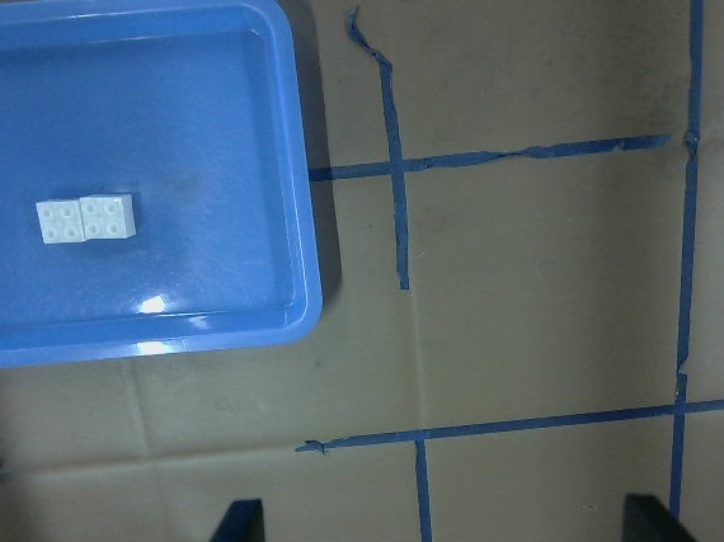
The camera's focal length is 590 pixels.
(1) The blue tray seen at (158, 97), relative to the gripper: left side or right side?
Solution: left
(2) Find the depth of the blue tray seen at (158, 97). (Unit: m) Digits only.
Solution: 0.447
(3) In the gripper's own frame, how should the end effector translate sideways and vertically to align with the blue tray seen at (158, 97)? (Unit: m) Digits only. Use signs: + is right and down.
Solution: (-0.195, -0.183)
